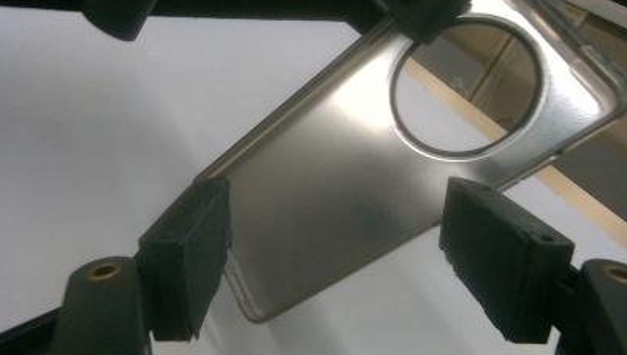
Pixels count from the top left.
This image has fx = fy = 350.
distance from camera to the spot at pixel (51, 297) = 17 cm
point-to-point distance the spot at pixel (105, 213)–the spot at pixel (315, 145) = 15 cm
larger camera distance the spot at pixel (540, 198) or the spot at pixel (558, 122) = The spot at pixel (540, 198)
camera-to-spot at pixel (412, 87) distance = 45 cm
lens-to-spot at pixel (315, 145) distance = 15 cm
depth to the spot at pixel (105, 213) = 21 cm
3D dist the spot at pixel (83, 19) to the spot at pixel (540, 198) = 51 cm
the spot at pixel (83, 19) distance to camera = 36 cm
